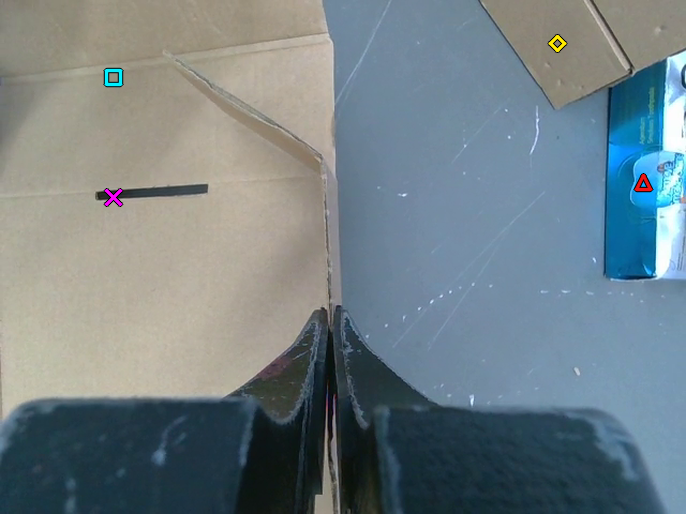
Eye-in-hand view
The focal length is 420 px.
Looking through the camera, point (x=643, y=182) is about 33.8 centimetres away.
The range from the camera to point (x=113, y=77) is 20.1 centimetres.
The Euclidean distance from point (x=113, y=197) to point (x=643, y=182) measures 38.2 centimetres.
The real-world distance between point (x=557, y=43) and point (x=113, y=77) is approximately 29.7 centimetres.
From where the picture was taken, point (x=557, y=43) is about 30.5 centimetres away.
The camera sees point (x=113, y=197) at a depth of 20.1 centimetres.
